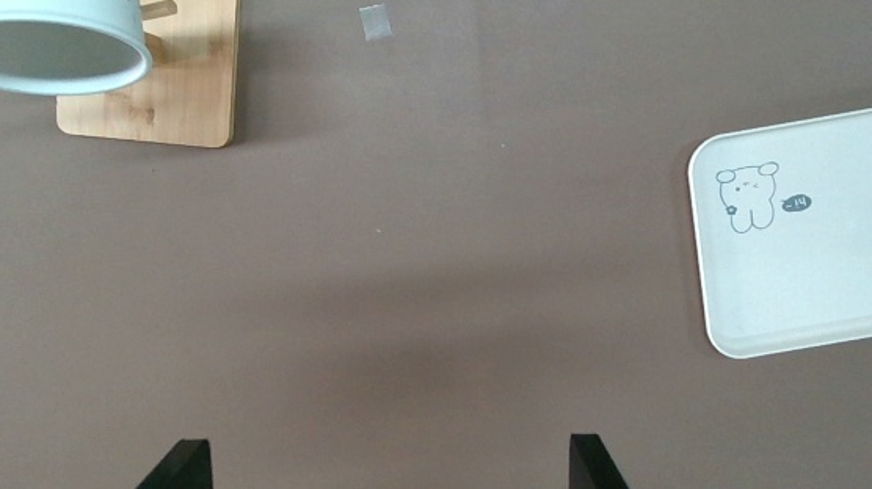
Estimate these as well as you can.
Relative to the gripper, the white cup is on the left.
On the wrist cam picture, the white cup is away from where the fingers aim, vertically, by 14.3 centimeters up.
The distance between the lens and the white cup is 27.0 centimeters.
